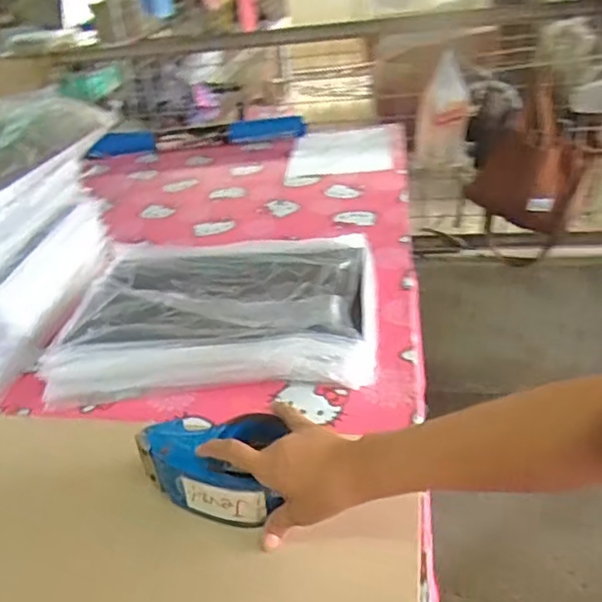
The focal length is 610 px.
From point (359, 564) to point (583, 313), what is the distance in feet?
4.631

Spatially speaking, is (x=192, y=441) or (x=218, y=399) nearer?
(x=192, y=441)

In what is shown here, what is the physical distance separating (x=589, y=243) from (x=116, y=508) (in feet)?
4.931

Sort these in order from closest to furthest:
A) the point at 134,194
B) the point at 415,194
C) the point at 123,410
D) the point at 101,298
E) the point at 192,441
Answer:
the point at 192,441 < the point at 123,410 < the point at 101,298 < the point at 134,194 < the point at 415,194

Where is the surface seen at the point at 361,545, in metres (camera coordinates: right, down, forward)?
(0.052, 0.209, 0.513)

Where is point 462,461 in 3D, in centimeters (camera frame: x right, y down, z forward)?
(11.6, 11.6, 43.6)

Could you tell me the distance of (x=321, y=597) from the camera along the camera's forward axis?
1.602 feet

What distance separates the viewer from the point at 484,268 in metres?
1.700

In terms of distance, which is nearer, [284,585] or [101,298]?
[284,585]

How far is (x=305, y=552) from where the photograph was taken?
510mm

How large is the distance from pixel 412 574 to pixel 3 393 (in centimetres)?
52.9

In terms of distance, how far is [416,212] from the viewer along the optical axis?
1.703 metres

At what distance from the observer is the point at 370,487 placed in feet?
1.538

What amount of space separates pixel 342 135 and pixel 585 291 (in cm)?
78.4

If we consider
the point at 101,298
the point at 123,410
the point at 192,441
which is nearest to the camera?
the point at 192,441

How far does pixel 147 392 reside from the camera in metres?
0.706

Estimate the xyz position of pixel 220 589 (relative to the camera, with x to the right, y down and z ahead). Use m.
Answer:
(-0.066, 0.238, 0.491)

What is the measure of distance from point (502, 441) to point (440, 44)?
1.369 metres

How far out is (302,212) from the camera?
43.50 inches

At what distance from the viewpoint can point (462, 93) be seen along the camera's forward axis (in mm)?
1525

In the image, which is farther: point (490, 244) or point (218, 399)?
point (490, 244)

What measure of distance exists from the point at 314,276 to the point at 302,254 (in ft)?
0.217

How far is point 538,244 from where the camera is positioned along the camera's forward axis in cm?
168.0
